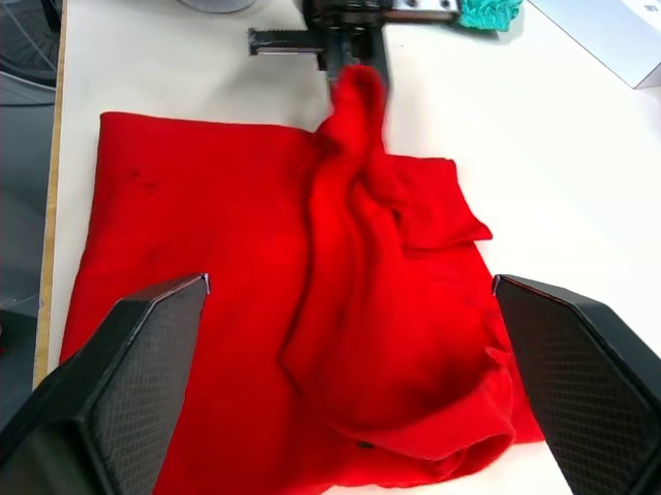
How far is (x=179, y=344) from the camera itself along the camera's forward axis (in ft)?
0.272

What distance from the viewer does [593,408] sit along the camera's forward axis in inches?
2.59

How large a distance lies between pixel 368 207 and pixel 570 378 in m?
0.152

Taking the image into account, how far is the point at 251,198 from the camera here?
0.689 feet

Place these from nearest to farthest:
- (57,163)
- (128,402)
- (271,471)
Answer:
1. (128,402)
2. (271,471)
3. (57,163)

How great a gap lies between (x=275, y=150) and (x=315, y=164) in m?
0.025

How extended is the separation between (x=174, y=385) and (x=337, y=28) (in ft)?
0.669

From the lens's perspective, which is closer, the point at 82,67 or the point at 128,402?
the point at 128,402

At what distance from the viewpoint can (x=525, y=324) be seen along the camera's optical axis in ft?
0.291

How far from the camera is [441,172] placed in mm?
259

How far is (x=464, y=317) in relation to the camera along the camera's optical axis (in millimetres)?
200

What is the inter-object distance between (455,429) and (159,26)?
12.58 inches

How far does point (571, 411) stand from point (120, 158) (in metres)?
0.215

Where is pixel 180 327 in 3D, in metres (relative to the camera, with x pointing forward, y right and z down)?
(0.084, -0.031, 0.017)

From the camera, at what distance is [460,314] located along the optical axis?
0.657 feet

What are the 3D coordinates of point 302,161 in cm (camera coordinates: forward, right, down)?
(23.4, -1.5, -4.9)

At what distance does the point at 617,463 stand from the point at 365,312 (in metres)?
0.122

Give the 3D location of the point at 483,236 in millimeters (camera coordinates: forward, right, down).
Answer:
(241, 94, -5)

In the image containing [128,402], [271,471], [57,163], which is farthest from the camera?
[57,163]

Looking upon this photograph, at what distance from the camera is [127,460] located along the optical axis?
0.062 metres

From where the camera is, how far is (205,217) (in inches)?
7.80

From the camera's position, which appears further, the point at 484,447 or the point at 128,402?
the point at 484,447

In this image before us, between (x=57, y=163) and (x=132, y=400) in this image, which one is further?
(x=57, y=163)
